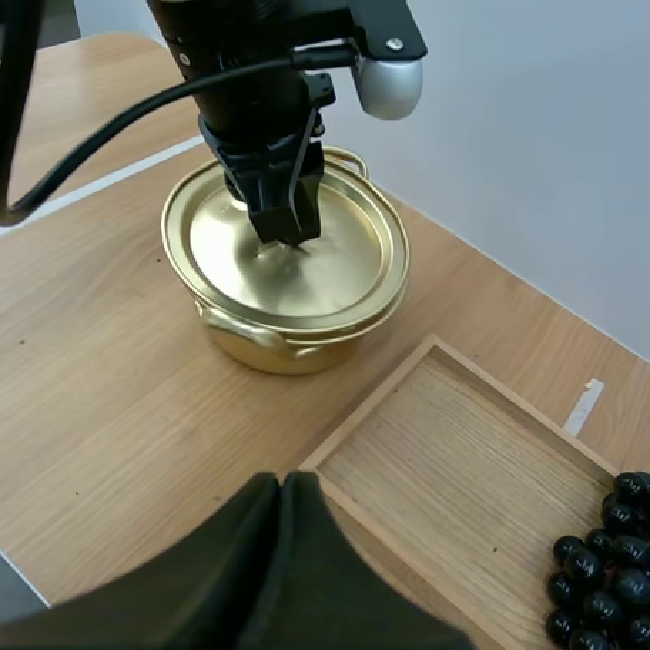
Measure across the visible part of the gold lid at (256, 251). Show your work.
Physical size ≈ 16.9 cm
Endpoints: (168, 256), (406, 244)
Size in the image = √((406 − 168)² + (256 − 244)²) = 238 px
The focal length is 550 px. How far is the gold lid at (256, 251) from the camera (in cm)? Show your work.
Depth = focal length × physical size ÷ size in the image = 550 × 16.9 ÷ 238 = 39.1 cm
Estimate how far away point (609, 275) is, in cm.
47.3
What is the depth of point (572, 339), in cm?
49.4
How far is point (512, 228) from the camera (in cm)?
50.6
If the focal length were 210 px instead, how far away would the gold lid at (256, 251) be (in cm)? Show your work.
Depth = focal length × physical size ÷ size in the image = 210 × 16.9 ÷ 238 = 14.9 cm
